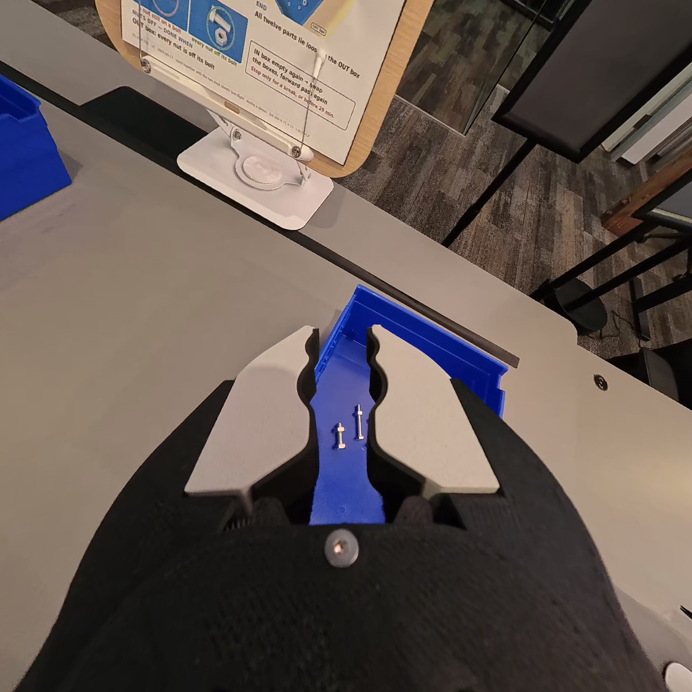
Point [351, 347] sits 42.0 cm from the camera.
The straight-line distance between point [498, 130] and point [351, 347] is 310.7 cm.
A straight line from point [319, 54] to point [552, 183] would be 290.6 cm long.
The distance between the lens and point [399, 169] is 187.0 cm.
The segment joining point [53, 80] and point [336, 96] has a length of 49.6 cm.
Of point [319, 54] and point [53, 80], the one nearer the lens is point [319, 54].
